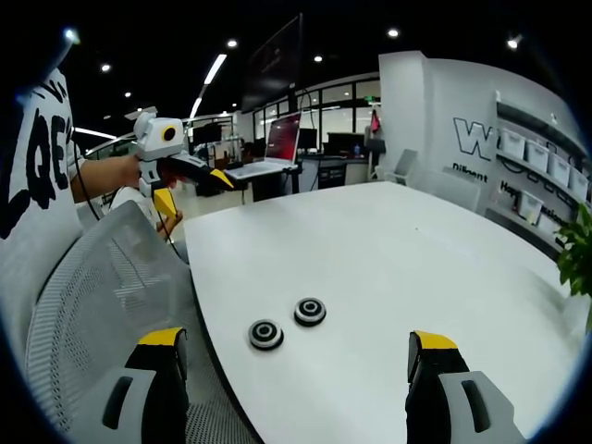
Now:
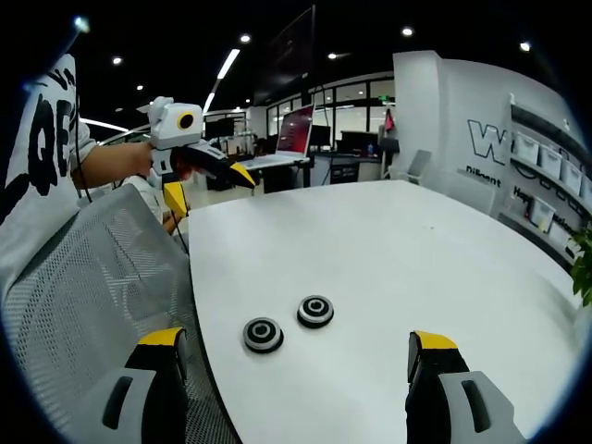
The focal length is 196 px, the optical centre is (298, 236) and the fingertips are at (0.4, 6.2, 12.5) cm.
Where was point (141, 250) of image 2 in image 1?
[140, 259]
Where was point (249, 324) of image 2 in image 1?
[253, 325]
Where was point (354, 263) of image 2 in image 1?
[343, 266]
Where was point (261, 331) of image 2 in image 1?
[264, 331]
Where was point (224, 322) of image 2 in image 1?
[229, 324]
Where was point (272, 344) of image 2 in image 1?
[273, 342]
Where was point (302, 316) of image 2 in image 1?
[298, 316]
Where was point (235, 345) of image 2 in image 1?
[241, 343]
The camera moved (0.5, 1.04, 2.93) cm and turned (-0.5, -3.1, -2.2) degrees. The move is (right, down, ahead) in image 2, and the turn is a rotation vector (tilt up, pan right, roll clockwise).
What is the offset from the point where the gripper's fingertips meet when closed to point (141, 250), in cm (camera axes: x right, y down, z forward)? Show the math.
In image 1: (140, 259)
Lens distortion: too large to triangulate
Estimated depth ≈ 21.5 cm
Right of the camera ≈ -22.7 cm
Down from the camera ≈ 2.0 cm
Offset = (right, down, depth) − fingertips = (-22.7, 2.0, 21.5) − (0.4, 6.2, 12.5) = (-23.1, -4.2, 9.0) cm
Would closing now pinch that exact spot? no
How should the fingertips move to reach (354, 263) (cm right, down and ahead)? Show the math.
In image 1: (343, 266)
Lens distortion: small
With the camera's turn undone = (343, 266) rotated by (0.5, 3.1, 2.2) degrees = (353, 267)
Shift in y = 267 − 263 = 4 px, too small to triangulate
Estimated depth ≈ 33.4 cm
Right of the camera ≈ 10.0 cm
Down from the camera ≈ 4.7 cm
Offset = (right, down, depth) − fingertips = (10.0, 4.7, 33.4) − (0.4, 6.2, 12.5) = (9.6, -1.5, 20.9) cm
Would closing now pinch that exact spot? no
